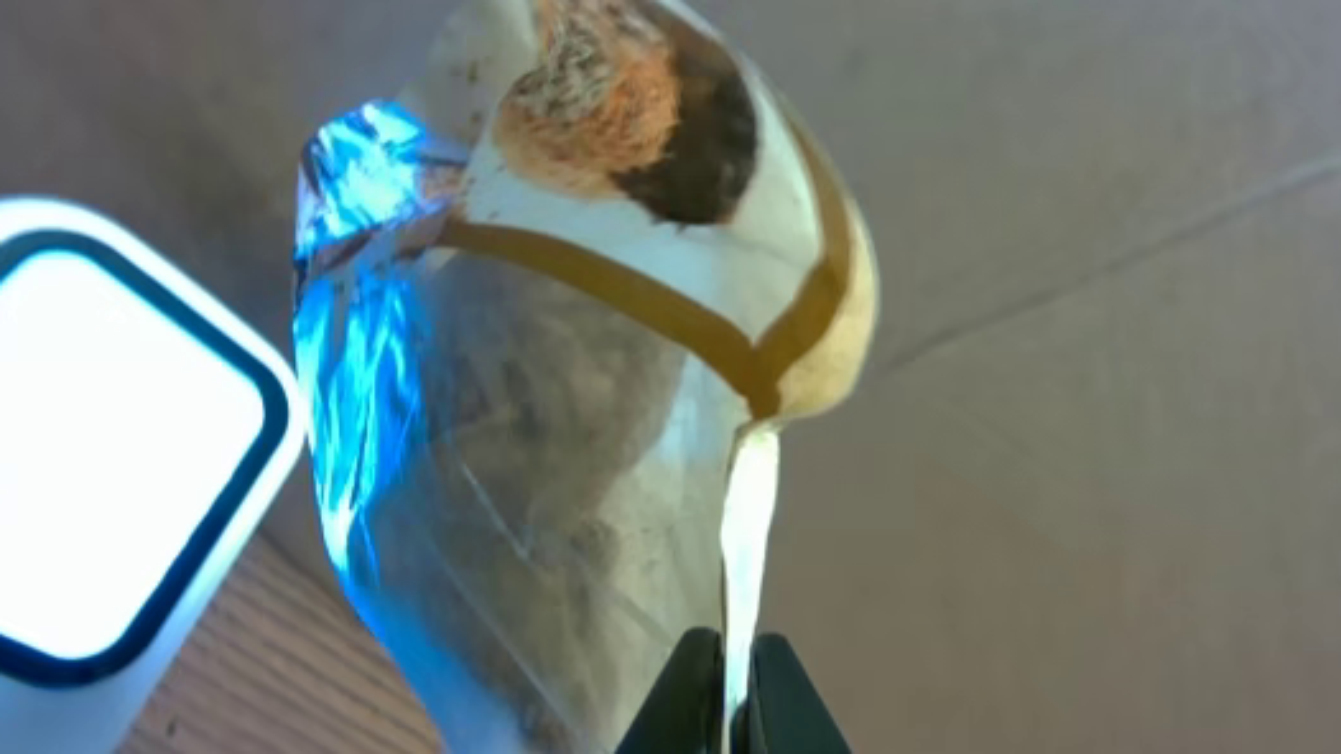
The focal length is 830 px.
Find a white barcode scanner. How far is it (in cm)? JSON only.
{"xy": [121, 419], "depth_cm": 18.2}
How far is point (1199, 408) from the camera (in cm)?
28.2
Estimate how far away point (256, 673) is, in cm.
26.9
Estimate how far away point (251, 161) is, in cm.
23.6
